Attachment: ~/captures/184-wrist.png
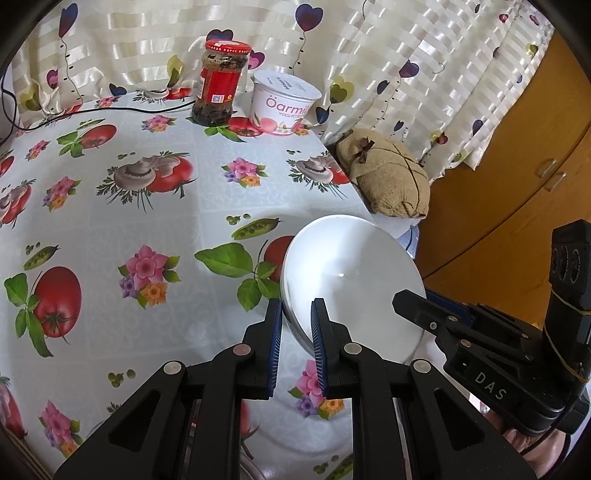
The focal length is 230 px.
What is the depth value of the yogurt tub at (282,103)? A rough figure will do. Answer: 11 inches
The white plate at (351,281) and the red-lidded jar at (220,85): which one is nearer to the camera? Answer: the white plate
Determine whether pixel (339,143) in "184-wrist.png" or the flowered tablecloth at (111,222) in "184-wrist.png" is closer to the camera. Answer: the flowered tablecloth at (111,222) in "184-wrist.png"
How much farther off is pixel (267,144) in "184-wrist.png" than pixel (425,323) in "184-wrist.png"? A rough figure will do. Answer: 8 inches
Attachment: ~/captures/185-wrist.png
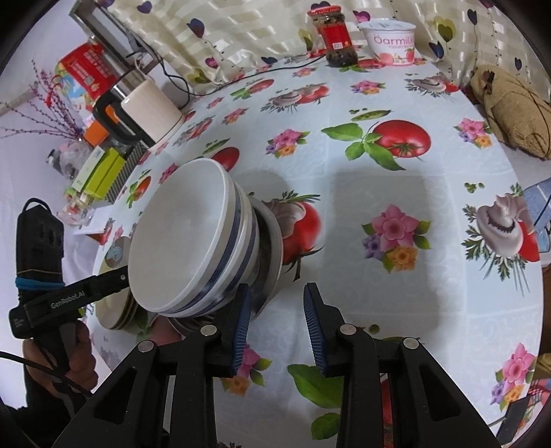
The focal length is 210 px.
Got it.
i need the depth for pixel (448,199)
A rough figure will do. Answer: 5 inches
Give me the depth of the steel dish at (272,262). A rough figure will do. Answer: 6 inches
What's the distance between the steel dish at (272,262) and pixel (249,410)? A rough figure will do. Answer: 5 inches
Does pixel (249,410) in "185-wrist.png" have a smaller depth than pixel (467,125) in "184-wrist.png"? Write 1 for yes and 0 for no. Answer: 1
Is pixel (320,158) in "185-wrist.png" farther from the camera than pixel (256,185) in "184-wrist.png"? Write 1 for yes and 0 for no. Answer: 0
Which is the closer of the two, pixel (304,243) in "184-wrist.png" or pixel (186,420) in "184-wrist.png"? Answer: pixel (186,420) in "184-wrist.png"
